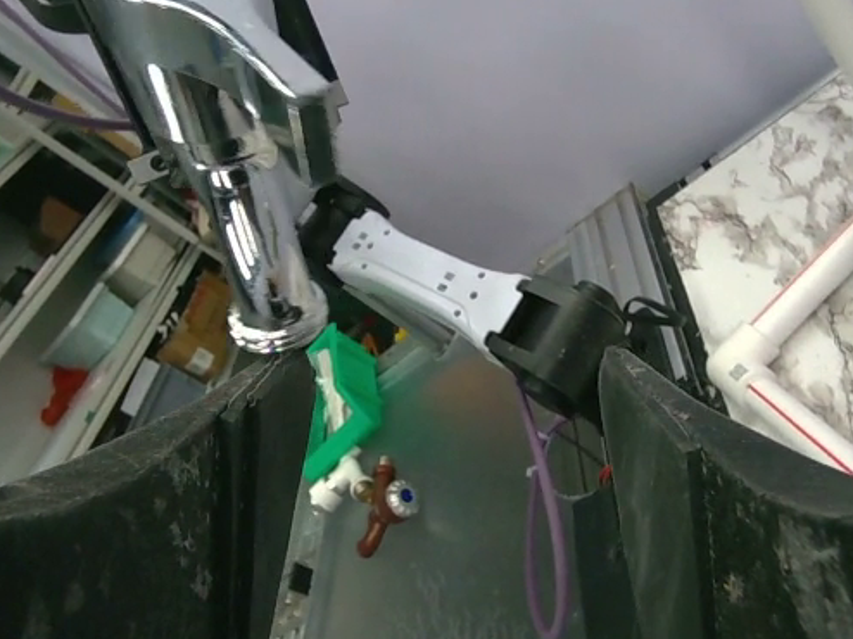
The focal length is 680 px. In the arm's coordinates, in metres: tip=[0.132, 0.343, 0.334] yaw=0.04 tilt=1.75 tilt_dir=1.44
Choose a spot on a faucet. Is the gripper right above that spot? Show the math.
Faucet: pixel (218, 114)
Spot straight below the gripper: (453, 364)
Offset right in the image ≈ 0.010 m (measured parallel to the ground, though from here the point appears left of the landing spot)
Offset up in the image ≈ 0.005 m
Image right, in the arm's axes = (cos(yaw), sin(yaw)) = (cos(0.04), sin(0.04)) = (0.999, 0.040)
Image up, in the arm's axes = (-sin(yaw), cos(yaw)) = (-0.040, 0.999)
Move = offset right × image right + offset up × image up = 0.010 × (0.999, 0.040) + 0.005 × (-0.040, 0.999) = (0.010, 0.005) m
Target = tip + move = (0.132, 0.343) + (0.010, 0.005) = (0.142, 0.348) m
Distance to move = √(0.010² + 0.005²) = 0.011 m
Lined up (within 0.02 m)? 0.011 < 0.02, so yes
